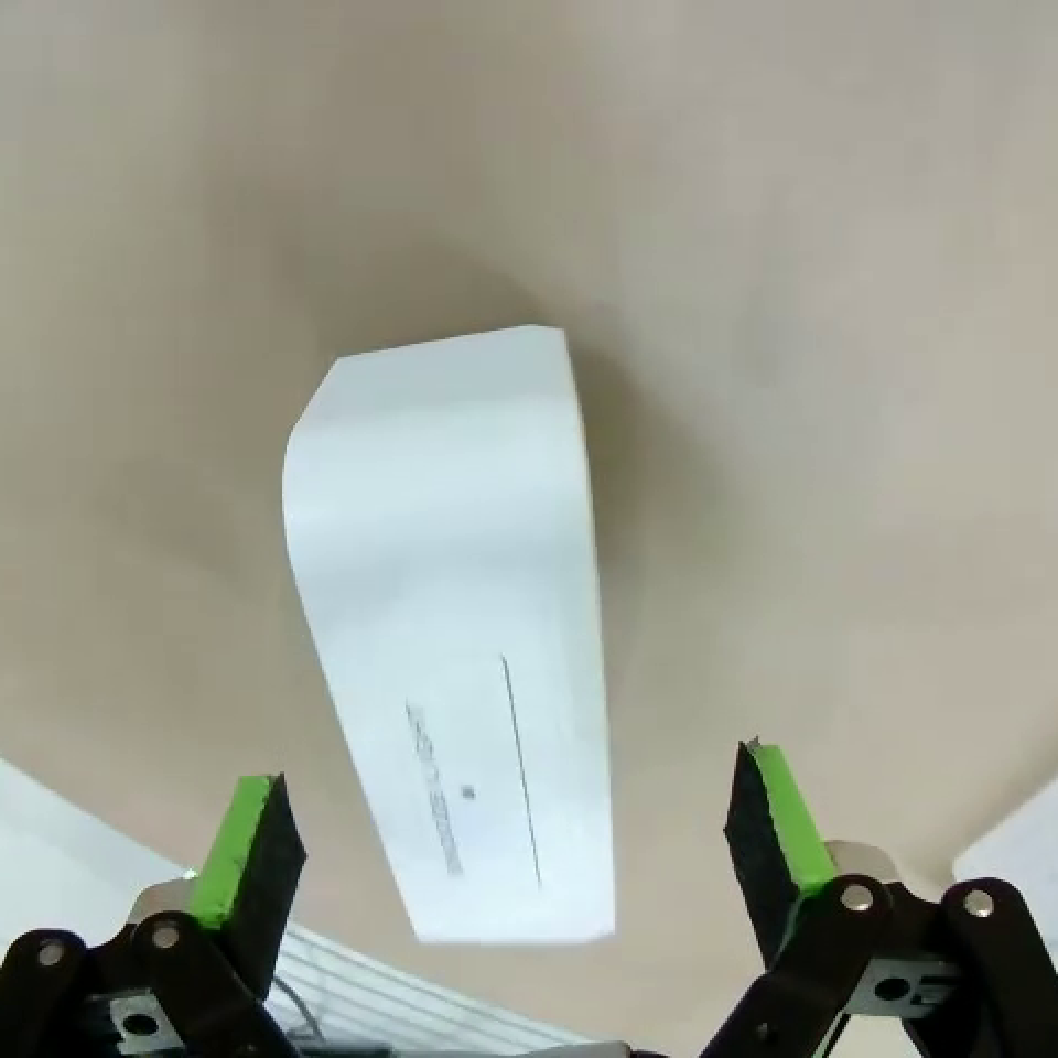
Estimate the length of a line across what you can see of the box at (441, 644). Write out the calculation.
True span ~ 4.7 cm
Edge pixels: (318, 656), (599, 631)
Apparent span = sqrt((599 - 318)**2 + (656 - 631)**2) = 282 px
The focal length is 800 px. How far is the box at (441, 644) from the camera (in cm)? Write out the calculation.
Distance = focal length * true span / apparent span = 800 * 4.7 / 282 = 13.3 cm
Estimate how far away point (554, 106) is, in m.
0.15
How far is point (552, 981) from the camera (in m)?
0.32
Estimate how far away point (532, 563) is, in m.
0.12
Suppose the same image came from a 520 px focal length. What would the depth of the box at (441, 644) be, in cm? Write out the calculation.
Distance = focal length * true span / apparent span = 520 * 4.7 / 282 = 8.7 cm
